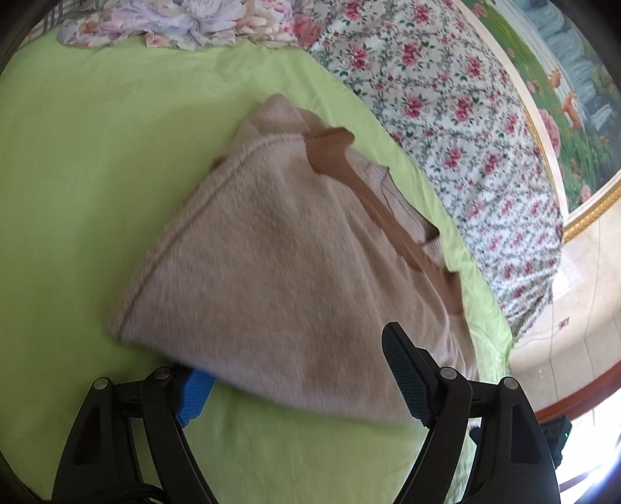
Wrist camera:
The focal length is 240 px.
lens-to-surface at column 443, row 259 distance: 40.7 cm.
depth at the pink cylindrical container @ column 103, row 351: Not in frame.
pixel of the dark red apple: Dark red apple not found.
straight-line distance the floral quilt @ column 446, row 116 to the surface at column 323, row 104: 26.0 cm.
